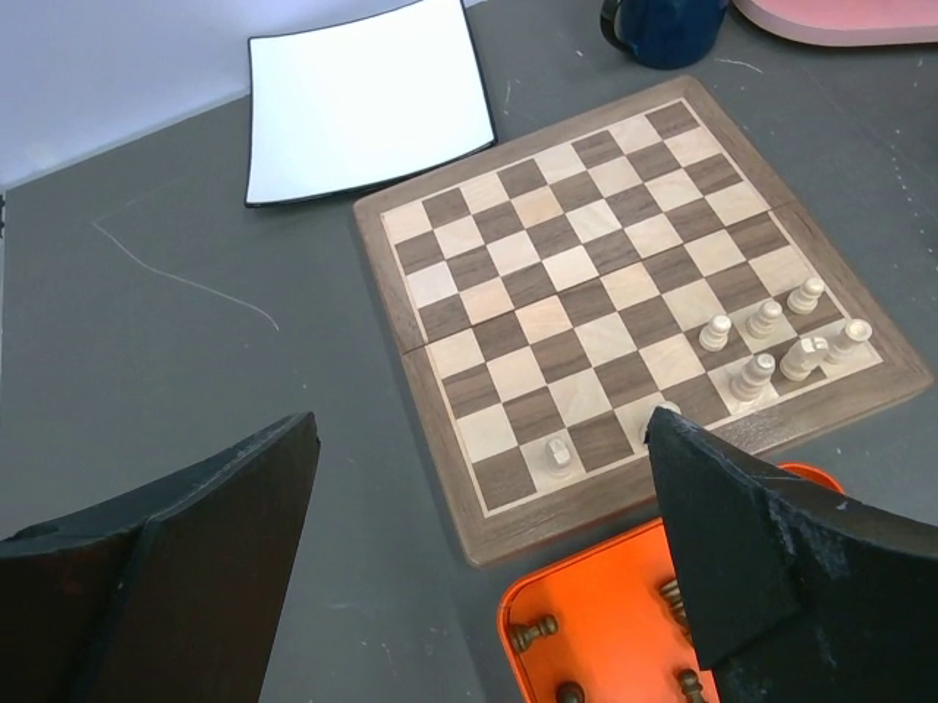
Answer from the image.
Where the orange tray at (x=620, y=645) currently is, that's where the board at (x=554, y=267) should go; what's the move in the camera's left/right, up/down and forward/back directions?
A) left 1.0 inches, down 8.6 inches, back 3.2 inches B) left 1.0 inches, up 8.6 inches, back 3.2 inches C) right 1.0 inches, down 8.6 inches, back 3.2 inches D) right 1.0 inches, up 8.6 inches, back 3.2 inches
C)
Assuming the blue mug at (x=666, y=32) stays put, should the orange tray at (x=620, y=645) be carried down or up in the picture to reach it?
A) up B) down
A)
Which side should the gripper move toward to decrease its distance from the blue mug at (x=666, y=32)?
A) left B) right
B)
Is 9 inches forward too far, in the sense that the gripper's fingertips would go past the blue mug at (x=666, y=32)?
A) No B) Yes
A)
